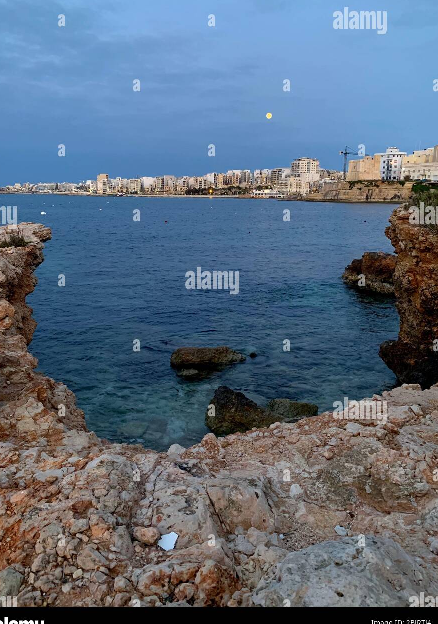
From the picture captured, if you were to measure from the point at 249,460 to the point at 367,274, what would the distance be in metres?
37.3

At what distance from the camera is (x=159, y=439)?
53.1ft

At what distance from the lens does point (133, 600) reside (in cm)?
429

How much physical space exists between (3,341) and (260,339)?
1907cm

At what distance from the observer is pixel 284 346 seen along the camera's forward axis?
2618 cm

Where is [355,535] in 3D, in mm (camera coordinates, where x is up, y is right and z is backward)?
(-2999, 1833, -5817)

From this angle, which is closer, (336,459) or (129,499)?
(129,499)

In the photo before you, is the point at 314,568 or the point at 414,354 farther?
the point at 414,354

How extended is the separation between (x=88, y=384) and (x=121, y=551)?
657 inches

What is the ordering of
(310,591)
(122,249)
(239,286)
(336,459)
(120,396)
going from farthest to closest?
(122,249) > (239,286) > (120,396) > (336,459) > (310,591)

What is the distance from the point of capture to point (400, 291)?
22.2 m

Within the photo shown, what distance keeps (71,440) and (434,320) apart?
1732 cm

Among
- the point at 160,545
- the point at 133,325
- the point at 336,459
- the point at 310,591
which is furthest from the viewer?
the point at 133,325

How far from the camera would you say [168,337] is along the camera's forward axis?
27.6 meters

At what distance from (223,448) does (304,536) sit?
2.94 metres

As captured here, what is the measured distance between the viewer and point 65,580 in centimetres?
454

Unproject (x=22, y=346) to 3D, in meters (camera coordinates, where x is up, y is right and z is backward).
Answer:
(-0.86, -4.86, -10.48)

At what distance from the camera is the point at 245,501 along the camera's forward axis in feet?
19.8

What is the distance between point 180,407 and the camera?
19.0 metres

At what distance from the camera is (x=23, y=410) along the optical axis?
8.20 metres

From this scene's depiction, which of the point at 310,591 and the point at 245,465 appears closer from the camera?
the point at 310,591

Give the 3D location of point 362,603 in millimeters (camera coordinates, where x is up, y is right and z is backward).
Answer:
(-2612, 1287, -3895)

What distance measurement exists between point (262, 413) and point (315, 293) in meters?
25.2
